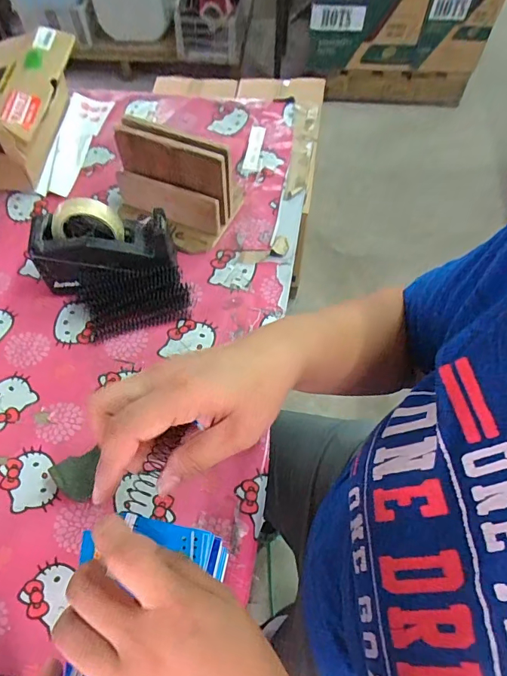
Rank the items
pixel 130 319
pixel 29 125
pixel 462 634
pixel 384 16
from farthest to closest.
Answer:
1. pixel 384 16
2. pixel 29 125
3. pixel 130 319
4. pixel 462 634

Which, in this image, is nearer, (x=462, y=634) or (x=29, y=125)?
(x=462, y=634)

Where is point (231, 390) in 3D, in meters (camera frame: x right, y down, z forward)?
(-0.014, 0.033, 0.236)

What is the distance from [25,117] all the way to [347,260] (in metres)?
1.198

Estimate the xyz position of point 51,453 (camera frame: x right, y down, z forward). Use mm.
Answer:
(-276, 160, 531)

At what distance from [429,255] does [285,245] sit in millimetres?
1182

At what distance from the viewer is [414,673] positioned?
0.689ft

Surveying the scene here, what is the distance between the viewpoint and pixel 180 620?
0.545 feet

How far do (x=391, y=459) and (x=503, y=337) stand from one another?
9.8 cm

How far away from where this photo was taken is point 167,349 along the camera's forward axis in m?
0.632

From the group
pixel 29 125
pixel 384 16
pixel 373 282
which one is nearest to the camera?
pixel 29 125

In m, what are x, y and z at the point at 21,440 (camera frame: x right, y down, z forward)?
(-0.319, 0.143, 0.536)

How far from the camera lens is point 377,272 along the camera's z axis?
1.714 metres

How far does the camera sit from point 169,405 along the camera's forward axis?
8.66 inches

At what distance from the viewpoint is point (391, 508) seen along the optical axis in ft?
0.876

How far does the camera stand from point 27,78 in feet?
2.619

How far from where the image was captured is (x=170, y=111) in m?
0.933

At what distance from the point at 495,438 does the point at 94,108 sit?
961mm

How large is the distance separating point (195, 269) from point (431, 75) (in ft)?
6.372

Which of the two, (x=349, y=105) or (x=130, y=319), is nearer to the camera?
(x=130, y=319)

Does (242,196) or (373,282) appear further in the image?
(373,282)

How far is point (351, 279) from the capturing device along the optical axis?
1681mm

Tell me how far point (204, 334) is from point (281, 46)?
213.5 cm
